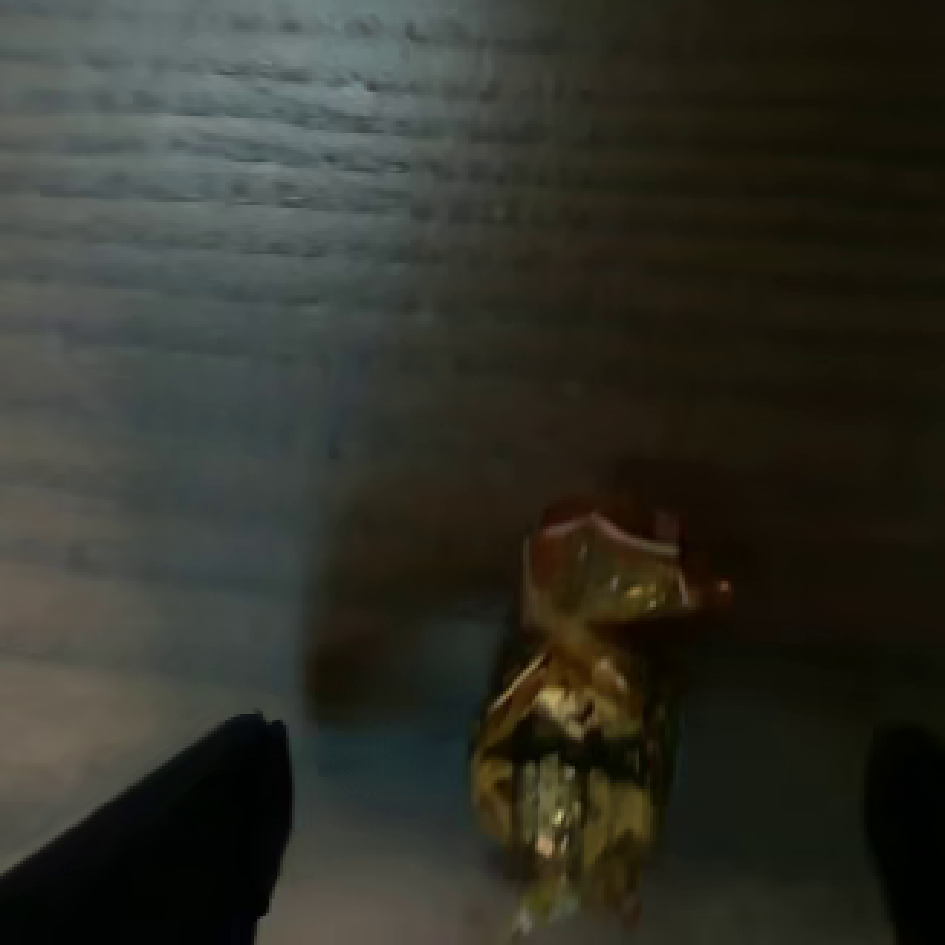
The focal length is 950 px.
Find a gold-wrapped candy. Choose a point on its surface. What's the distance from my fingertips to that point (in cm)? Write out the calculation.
Where the fingertips would meet: pixel (593, 724), depth ~ 9.9 cm
Gold-wrapped candy: pixel (579, 729), depth ~ 9.1 cm
Forward = object depth - fingertip depth = 9.1 - 9.9 = -0.8 cm
Right of the fingertips ~ -0.1 cm
Down from the fingertips ~ -0.2 cm
Straight-line distance = sqrt(forward**2 + right**2 + down**2) = sqrt((-0.8)**2 + (-0.1)**2 + (-0.2)**2) = 0.8 cm
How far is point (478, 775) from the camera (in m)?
0.091
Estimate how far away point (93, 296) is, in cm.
9.1
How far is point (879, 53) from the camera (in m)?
0.082
